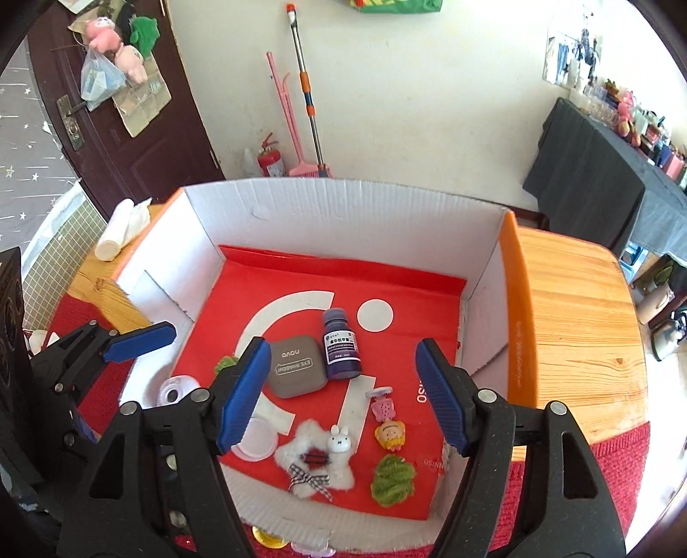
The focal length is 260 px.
1. Along the viewing direction, how far away is pixel x=444, y=481? [cm] Leave out the unit.
13.6
2. Quick check: how far is pixel x=437, y=98 from pixel x=283, y=477? [cm] Leave out the unit.
125.2
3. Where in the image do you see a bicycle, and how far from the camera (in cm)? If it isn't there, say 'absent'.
absent
4. Which has more distance from the camera: pixel x=356, y=233 or the white furry rabbit clip? If it isn't there, say 'absent'.
pixel x=356, y=233
5. Locate the yellow doll clip and estimate the distance from the camera (cm). If it isn't there, say 'absent'.
x=390, y=435, 15.5 centimetres
